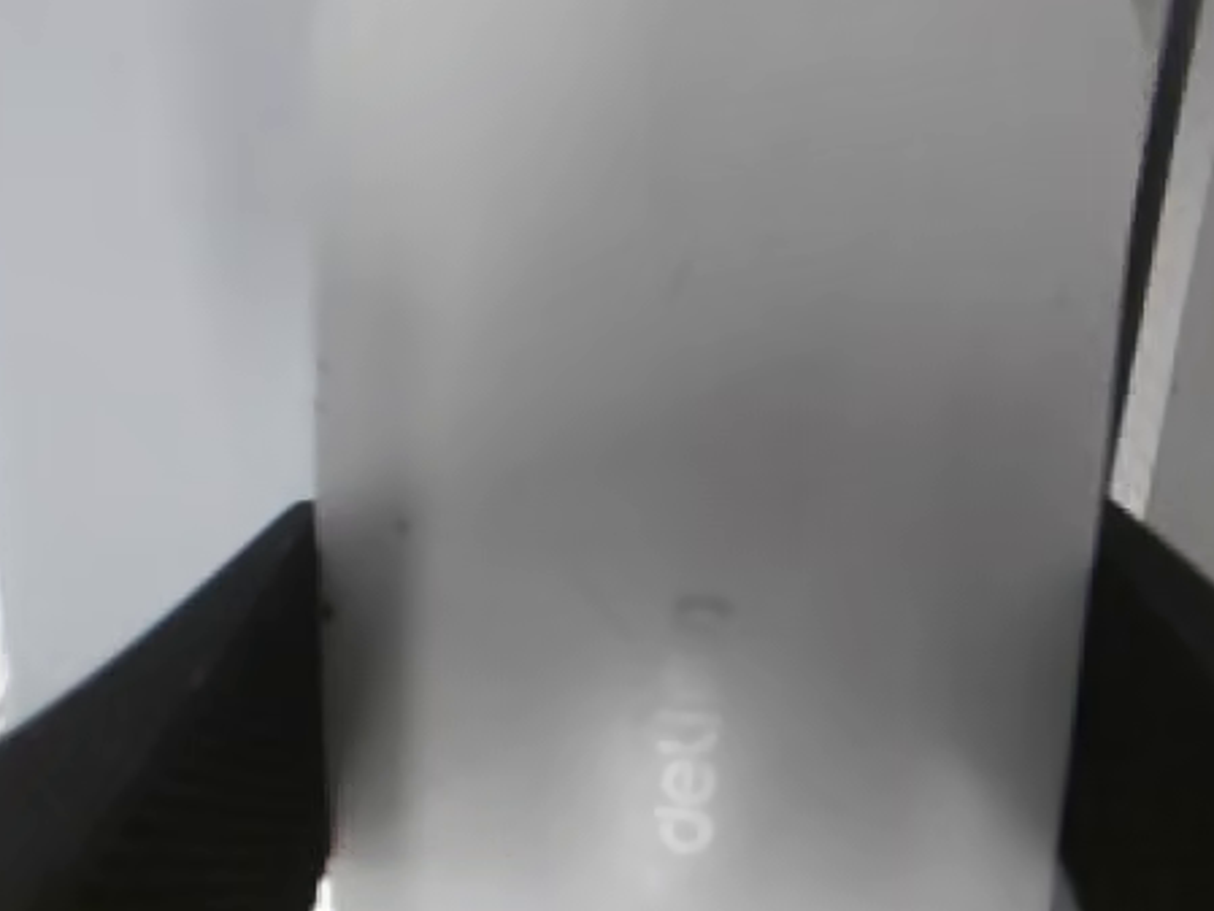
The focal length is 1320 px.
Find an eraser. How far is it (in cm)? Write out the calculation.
Position in the image: (698, 377)
Edges: (320, 423), (1107, 423)
Size in pixels = 1107 - 320 = 787 px
Actual size ≈ 6.2 cm
Depth = focal length * actual size / size in pixels = 1320 * 6.2 / 787 = 10.4 cm
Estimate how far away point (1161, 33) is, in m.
0.141
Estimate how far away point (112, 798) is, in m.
0.073
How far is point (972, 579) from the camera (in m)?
0.106
